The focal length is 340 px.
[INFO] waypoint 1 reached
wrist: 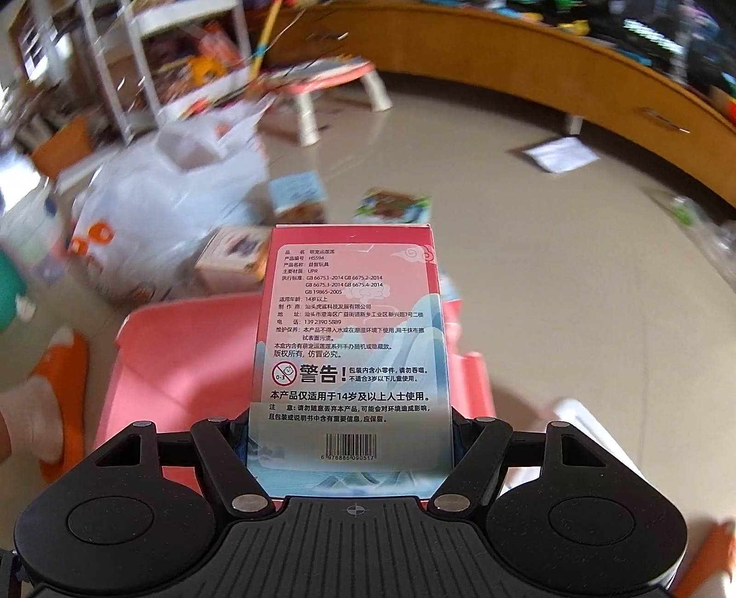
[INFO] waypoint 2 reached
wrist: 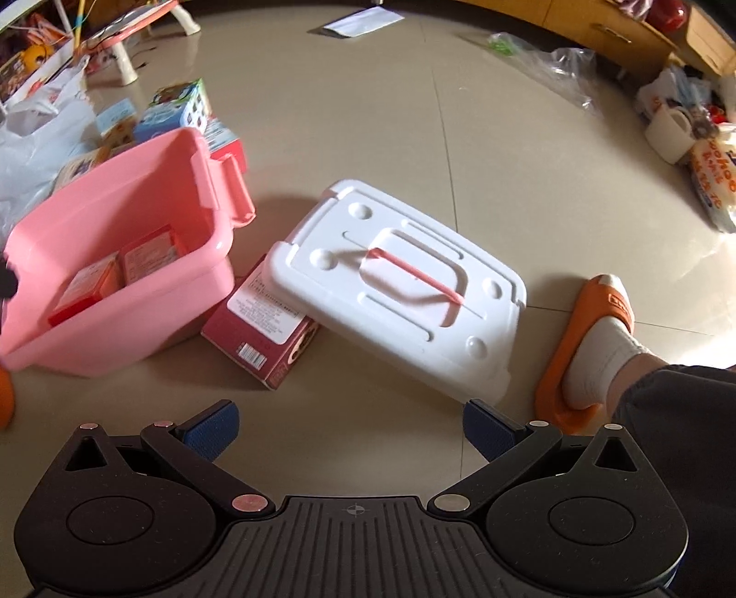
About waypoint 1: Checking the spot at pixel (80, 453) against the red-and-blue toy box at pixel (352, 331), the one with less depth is the red-and-blue toy box at pixel (352, 331).
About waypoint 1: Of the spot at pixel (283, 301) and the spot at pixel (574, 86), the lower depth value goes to the spot at pixel (283, 301).
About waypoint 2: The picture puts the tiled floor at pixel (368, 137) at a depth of 19.5 inches.
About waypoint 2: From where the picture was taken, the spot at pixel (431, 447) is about 13.4 inches away.
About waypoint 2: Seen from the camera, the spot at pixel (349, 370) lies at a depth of 14.4 inches.
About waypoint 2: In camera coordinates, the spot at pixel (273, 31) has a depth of 25.9 inches.
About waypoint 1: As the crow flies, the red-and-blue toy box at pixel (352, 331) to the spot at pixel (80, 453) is 17.3 inches.
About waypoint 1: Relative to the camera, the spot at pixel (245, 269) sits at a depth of 15.0 inches.
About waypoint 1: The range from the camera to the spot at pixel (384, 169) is 25.3 inches.
